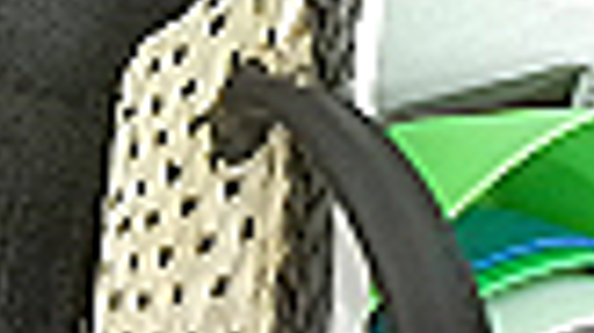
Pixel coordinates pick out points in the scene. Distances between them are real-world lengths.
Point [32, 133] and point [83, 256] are 7.4 cm apart.
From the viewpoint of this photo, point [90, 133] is 37.0 cm away.
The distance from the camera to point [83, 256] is 36.4 cm.
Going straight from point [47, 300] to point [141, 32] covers 16.6 cm.
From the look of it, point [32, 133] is 35.2 cm from the camera.
